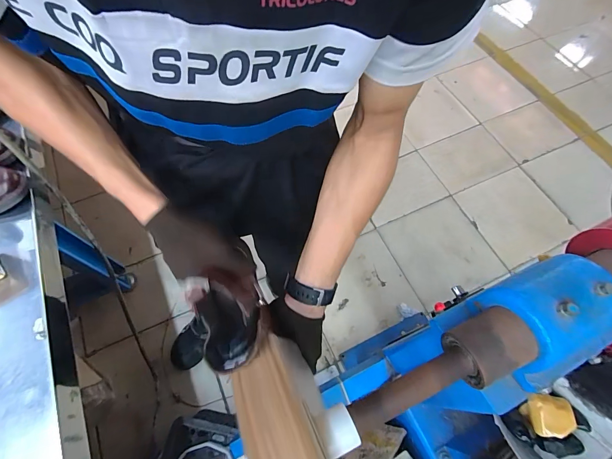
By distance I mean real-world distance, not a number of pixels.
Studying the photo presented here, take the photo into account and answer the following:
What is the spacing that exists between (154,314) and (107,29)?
3.966 ft

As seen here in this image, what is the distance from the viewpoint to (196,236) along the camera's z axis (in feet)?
1.143

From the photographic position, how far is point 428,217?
4.608 ft

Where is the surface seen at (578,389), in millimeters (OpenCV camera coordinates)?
(397, 233, 465)

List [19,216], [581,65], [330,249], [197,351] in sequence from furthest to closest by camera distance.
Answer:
[581,65], [197,351], [19,216], [330,249]

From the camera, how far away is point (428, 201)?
1438 millimetres

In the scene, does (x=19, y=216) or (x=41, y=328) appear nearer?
(x=41, y=328)

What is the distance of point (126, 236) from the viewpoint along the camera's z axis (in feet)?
4.334

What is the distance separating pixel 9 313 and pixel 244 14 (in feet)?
1.833

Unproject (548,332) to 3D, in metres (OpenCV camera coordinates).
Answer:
(0.278, 0.118, 0.366)

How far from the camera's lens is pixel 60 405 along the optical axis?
0.428 metres

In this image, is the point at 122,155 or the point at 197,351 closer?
the point at 122,155

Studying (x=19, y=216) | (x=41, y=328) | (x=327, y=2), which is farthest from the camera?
(x=19, y=216)

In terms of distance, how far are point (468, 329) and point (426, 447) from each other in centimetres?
53.2

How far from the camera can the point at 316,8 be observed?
19.6cm

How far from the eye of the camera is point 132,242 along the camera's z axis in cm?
133.2

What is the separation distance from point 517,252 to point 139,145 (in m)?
1.459

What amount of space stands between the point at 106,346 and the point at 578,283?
4.120 ft

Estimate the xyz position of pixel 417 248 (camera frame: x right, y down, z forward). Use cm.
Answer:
(47.0, 7.9, 134.4)

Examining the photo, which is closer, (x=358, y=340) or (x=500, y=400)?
(x=500, y=400)

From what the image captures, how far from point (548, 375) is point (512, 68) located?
207.9 cm

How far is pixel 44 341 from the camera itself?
0.456m

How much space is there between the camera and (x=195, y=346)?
107.5 cm
